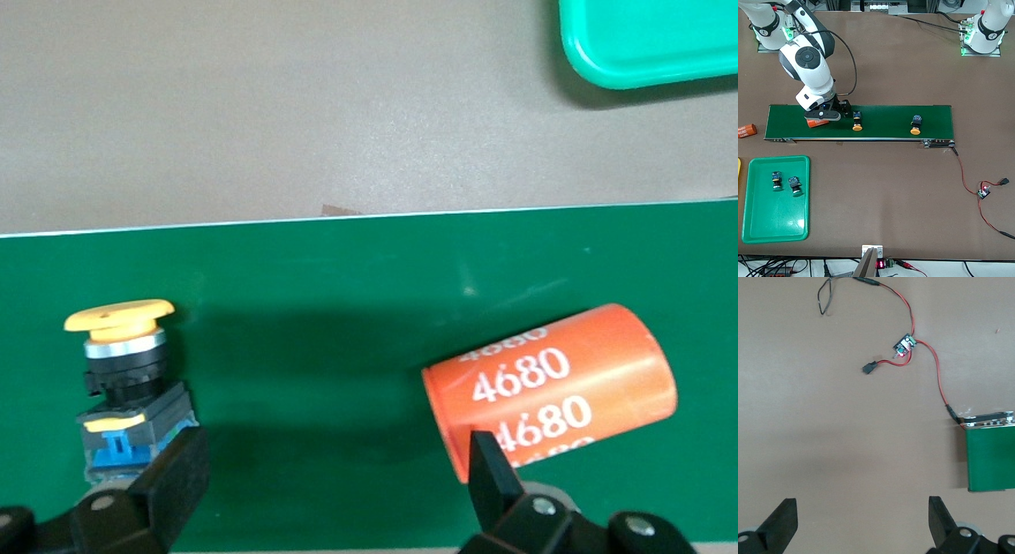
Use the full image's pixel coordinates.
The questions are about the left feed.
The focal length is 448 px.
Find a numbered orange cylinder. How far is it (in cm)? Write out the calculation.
Position in the image: (548, 389)
Edges: (438, 427), (663, 352)
Apparent span = √((663 − 438)² + (427 − 352)²) = 237 px
Actual span ≈ 8.7 cm
Depth = focal length × actual span / apparent span = 448 × 8.7 / 237 = 16.4 cm
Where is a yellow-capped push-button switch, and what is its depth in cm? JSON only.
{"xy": [121, 388], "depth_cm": 17.3}
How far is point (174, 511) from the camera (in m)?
0.125
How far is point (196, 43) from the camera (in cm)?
25.7
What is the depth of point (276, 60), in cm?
25.6
